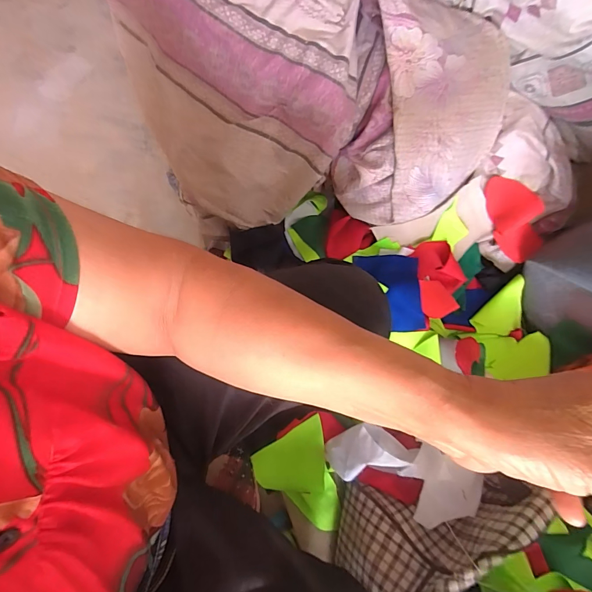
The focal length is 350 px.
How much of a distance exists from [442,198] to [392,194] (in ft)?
0.293

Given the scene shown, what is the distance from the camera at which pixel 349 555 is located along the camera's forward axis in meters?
0.537

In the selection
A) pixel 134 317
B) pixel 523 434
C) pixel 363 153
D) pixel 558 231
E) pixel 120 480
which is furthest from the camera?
pixel 558 231

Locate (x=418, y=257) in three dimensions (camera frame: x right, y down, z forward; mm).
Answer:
(212, -66, 607)

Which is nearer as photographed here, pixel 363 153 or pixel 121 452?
pixel 121 452

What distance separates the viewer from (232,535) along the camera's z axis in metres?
0.348

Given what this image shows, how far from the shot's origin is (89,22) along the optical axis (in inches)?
40.09

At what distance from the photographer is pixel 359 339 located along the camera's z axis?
0.209m

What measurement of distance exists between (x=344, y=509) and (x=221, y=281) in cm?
51.8

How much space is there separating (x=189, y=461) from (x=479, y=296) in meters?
0.555

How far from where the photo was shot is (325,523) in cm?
60.9

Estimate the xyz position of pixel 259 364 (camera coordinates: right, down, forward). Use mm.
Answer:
(-24, 44, 226)

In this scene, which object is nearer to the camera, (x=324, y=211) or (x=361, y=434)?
(x=361, y=434)

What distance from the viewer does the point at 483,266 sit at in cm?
63.1

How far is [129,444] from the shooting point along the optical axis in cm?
24.4

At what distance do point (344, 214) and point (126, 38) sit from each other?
419mm

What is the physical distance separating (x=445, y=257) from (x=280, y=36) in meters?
0.404

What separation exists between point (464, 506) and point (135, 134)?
1096 millimetres

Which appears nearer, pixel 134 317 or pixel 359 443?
pixel 134 317

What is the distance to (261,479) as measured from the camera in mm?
615

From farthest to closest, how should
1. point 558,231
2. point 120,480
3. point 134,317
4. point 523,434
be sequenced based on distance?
1. point 558,231
2. point 120,480
3. point 134,317
4. point 523,434

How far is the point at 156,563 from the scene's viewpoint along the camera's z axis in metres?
0.327

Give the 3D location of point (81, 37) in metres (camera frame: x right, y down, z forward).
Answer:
(-0.627, -0.756, 1.031)
